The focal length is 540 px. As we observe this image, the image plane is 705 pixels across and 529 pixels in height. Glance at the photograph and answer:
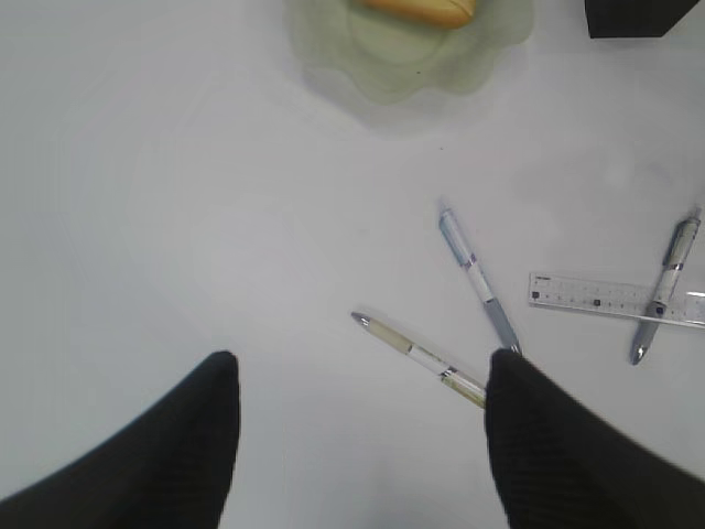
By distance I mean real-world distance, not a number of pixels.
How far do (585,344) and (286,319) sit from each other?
0.25 metres

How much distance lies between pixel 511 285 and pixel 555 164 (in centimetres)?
11.6

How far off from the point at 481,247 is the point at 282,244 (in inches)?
6.75

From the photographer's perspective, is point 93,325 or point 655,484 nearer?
point 655,484

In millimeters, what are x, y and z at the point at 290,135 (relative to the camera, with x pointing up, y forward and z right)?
(98, 478, -55)

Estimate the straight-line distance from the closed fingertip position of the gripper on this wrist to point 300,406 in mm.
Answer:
338

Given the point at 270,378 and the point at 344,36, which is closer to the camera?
the point at 270,378

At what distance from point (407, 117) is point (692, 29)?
0.923 feet

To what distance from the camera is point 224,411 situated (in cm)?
10.7

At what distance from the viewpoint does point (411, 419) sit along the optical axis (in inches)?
17.41

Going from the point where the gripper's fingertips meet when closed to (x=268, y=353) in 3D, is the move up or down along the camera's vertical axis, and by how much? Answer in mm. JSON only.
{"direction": "down", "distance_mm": 57}

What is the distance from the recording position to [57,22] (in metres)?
0.49

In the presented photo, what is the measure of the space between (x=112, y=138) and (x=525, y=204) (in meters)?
0.36

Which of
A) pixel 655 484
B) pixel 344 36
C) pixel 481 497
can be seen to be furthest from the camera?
pixel 344 36

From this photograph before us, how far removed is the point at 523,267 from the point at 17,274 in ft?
1.39

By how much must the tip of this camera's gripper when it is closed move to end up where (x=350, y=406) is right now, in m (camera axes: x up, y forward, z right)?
(-0.099, 0.322, -0.004)

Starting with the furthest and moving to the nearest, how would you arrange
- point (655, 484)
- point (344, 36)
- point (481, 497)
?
point (344, 36) → point (481, 497) → point (655, 484)

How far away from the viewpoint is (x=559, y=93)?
493mm

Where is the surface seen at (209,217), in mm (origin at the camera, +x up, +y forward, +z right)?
(24, 464, -122)

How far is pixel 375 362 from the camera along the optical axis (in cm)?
44.9

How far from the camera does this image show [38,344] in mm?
442

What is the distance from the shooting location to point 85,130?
47.2cm

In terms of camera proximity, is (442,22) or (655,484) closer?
(655,484)

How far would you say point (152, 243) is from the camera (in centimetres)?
45.9

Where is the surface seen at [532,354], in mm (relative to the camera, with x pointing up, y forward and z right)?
(-91, 455, 150)

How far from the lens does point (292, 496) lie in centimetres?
43.0

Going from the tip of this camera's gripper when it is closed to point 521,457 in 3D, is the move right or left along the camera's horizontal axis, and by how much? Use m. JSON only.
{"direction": "right", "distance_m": 0.028}
